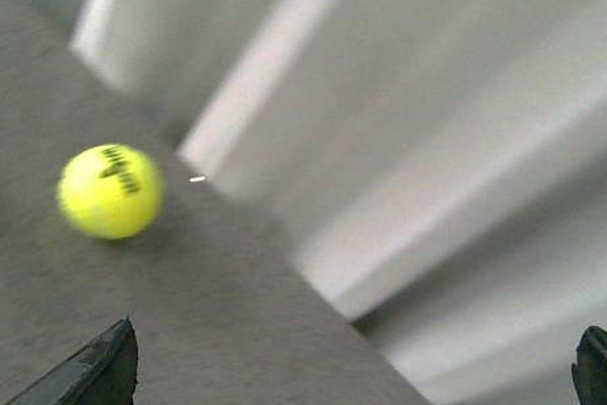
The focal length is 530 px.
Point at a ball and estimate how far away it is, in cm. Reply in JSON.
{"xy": [111, 188], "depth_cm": 36.1}
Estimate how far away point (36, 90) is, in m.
0.449
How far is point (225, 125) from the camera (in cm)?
44.5
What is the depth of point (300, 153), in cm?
46.1
